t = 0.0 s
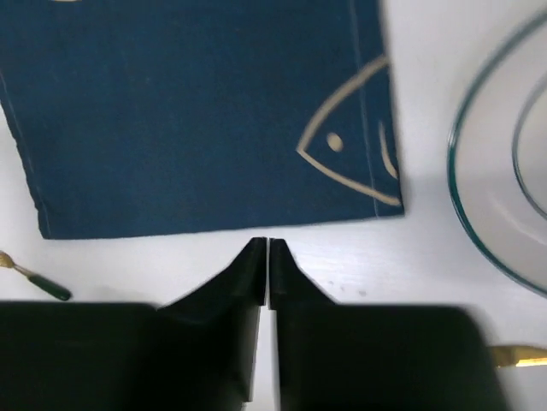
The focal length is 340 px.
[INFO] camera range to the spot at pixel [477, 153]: 21.1 cm
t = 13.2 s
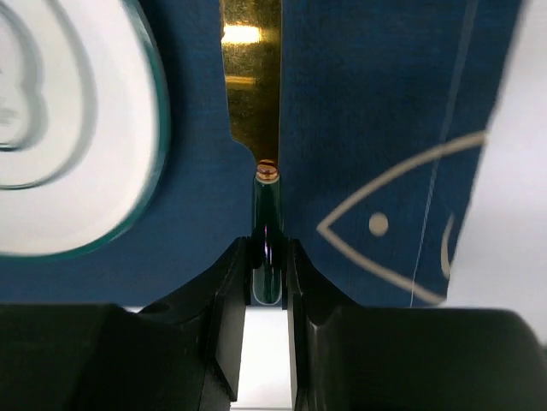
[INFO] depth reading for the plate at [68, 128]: 15.4 cm
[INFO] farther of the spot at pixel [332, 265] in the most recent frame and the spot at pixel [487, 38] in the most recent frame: the spot at pixel [332, 265] in the most recent frame
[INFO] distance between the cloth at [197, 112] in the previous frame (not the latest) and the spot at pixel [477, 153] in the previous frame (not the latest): 22.0 cm
